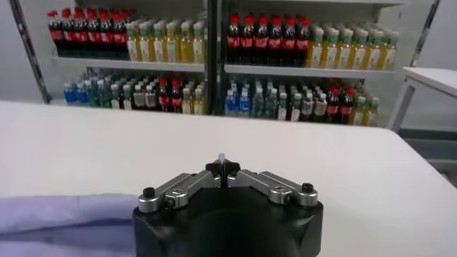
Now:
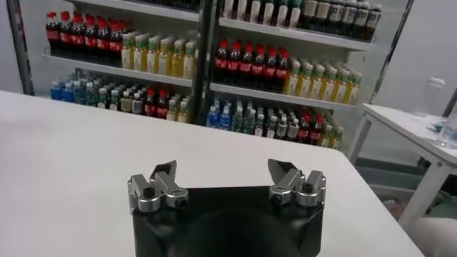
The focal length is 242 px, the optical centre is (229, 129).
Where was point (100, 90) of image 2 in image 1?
[112, 87]
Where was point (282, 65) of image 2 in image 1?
[303, 34]
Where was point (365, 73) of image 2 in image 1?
[403, 31]
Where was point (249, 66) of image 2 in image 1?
[265, 41]
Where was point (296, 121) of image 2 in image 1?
[323, 96]
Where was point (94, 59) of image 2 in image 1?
[101, 55]
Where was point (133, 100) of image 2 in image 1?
[146, 94]
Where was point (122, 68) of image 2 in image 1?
[131, 61]
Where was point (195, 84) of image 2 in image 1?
[208, 68]
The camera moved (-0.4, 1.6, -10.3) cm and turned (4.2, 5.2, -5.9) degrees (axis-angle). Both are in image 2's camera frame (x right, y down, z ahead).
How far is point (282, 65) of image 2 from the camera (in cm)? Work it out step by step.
In image 1: (303, 34)
Lens distortion: small
Without the rotation = (303, 34) rotated by (-4.2, -5.2, 5.9) degrees = (286, 62)
Parallax in x = 286 - 282 = 4 px, too small to triangulate
Depth by eye: about 138.1 cm
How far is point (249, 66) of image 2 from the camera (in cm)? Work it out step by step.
In image 1: (265, 41)
Lens distortion: small
Without the rotation = (265, 41) rotated by (-4.2, -5.2, 5.9) degrees = (250, 64)
Parallax in y = 64 - 66 = -2 px, too small to triangulate
Depth by eye: about 138.7 cm
